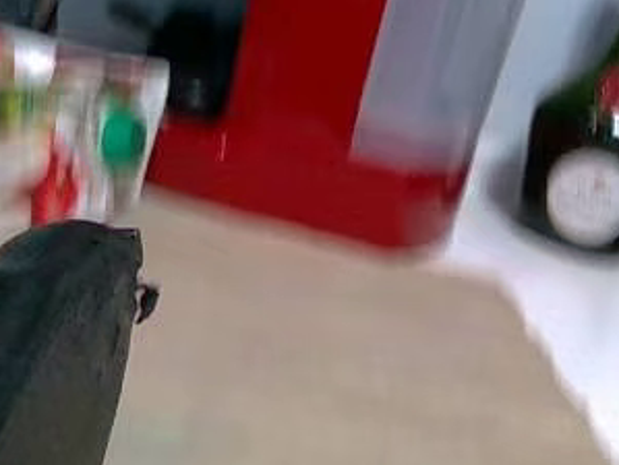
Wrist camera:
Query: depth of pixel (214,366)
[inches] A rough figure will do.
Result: 12 inches
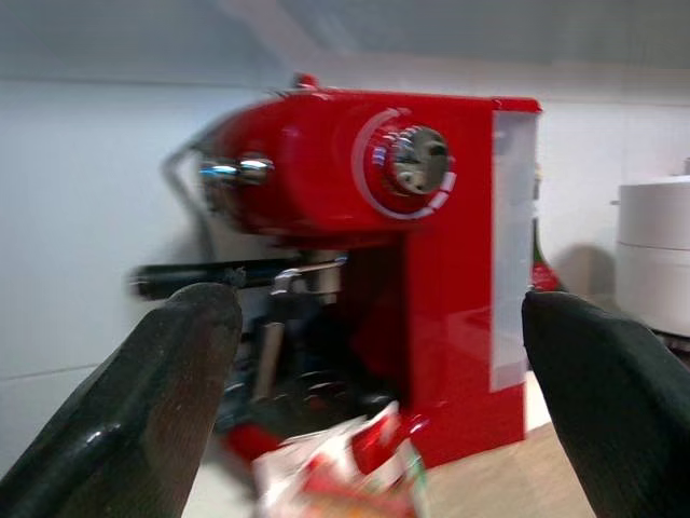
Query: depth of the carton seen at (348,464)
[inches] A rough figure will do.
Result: 10 inches
